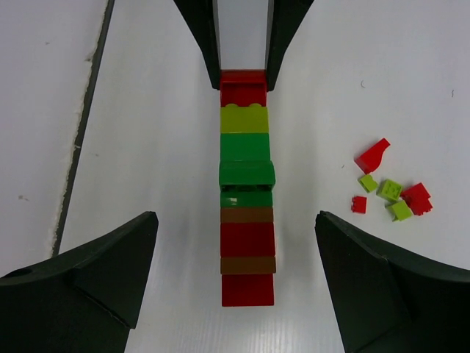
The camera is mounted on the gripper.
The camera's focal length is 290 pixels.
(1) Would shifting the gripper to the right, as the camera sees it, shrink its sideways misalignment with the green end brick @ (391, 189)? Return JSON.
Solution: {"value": "yes"}
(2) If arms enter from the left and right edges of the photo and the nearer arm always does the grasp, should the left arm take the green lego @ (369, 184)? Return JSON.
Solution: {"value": "no"}
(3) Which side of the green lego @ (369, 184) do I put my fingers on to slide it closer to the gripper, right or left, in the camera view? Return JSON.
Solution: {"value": "right"}
